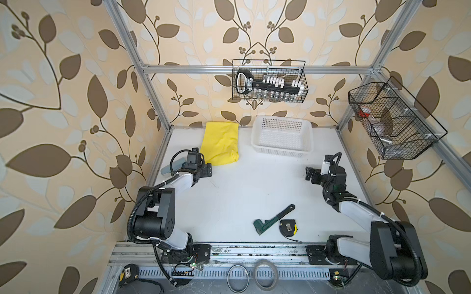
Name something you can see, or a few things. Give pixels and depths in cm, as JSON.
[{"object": "white plastic basket", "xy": [277, 135], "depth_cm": 118.7}]
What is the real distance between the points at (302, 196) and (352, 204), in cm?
36.6
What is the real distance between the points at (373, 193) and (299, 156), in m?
0.429
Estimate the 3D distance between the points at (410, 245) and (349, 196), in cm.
22.8
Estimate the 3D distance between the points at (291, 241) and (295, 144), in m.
0.564
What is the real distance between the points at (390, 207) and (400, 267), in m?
0.552
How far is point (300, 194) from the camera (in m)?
0.939
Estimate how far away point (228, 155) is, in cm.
103.7
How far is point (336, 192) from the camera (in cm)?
69.1
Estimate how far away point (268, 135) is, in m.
1.189
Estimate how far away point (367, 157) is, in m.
1.016
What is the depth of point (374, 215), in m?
0.500
